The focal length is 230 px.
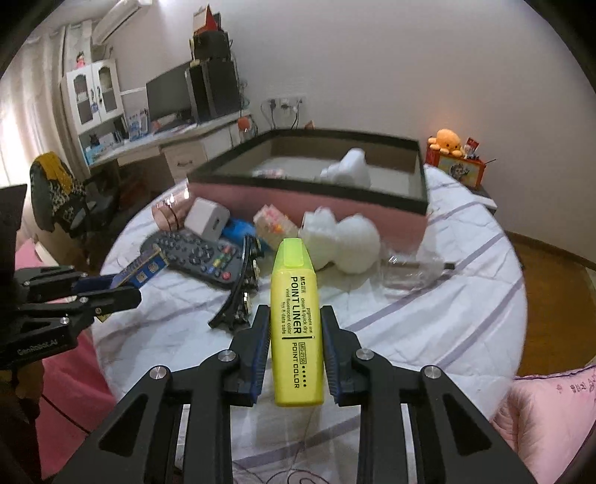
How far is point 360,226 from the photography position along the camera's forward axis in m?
0.17

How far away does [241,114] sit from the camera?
119.3 centimetres

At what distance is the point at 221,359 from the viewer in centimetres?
7.3

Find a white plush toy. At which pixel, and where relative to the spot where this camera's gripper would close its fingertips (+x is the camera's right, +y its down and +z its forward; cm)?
(343, 242), offset (3.7, -4.6, 4.3)

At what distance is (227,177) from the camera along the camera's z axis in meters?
0.23

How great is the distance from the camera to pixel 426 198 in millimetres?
166

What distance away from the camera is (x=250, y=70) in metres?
1.08

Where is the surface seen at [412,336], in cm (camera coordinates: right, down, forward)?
(8.2, 5.6, 13.7)

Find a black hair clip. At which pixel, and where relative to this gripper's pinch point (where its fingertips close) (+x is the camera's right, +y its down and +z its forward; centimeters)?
(238,298), offset (-4.2, -0.4, 3.8)

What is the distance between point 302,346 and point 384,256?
126mm

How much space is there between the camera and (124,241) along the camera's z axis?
26.4cm

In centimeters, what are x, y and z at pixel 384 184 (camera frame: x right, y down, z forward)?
(13.2, -10.1, 30.3)

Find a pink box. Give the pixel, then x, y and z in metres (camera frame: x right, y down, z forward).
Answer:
[317, 201], at (0.022, -0.049, 0.207)

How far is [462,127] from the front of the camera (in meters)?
0.90

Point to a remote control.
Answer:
(197, 257)

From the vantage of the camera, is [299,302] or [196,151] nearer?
[299,302]

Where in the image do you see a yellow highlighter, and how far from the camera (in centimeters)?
[296, 328], 10.0 centimeters

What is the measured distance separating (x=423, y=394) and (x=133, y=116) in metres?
2.50

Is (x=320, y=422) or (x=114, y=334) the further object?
(x=114, y=334)

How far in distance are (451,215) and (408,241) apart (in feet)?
0.38

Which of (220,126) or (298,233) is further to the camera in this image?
(220,126)

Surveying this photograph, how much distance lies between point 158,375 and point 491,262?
0.914 ft

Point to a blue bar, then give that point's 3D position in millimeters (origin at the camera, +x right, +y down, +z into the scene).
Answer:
[143,268], at (-117, 11, 152)
